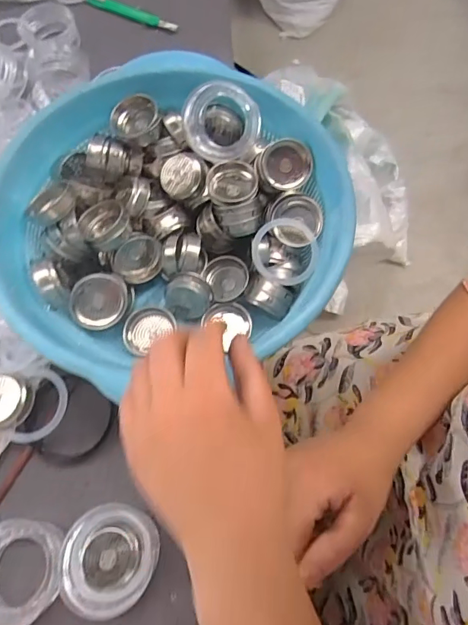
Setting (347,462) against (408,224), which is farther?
(408,224)

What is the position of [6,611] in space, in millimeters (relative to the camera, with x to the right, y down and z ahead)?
(-159, 209, 382)

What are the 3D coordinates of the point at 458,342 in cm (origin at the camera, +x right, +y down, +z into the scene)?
(17.4, 2.2, 33.9)

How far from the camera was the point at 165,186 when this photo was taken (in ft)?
1.39

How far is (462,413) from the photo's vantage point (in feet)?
0.99

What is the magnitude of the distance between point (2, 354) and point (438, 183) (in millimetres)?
1157

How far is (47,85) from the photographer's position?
51.7 cm

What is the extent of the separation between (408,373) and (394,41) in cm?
158.6

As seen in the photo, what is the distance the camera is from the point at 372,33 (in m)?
1.48

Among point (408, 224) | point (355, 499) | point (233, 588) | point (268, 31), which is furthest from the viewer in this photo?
point (268, 31)

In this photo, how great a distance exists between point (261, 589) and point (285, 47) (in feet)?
5.52

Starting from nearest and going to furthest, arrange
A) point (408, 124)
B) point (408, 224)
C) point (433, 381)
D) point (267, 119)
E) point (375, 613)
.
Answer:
point (433, 381)
point (267, 119)
point (375, 613)
point (408, 224)
point (408, 124)

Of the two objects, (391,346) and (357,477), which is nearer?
(357,477)

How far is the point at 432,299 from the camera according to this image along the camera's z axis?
1125 millimetres

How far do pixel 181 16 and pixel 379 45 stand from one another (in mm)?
711

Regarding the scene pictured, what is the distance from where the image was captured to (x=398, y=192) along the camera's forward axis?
110.1 centimetres

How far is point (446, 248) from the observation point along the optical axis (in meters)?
1.10

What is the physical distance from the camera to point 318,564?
0.29m

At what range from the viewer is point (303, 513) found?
29.5 cm

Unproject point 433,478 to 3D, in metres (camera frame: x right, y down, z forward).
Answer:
(0.145, 0.116, 0.331)

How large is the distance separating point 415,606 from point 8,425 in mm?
372

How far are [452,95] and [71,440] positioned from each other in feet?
4.72

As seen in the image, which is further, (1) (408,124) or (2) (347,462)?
(1) (408,124)
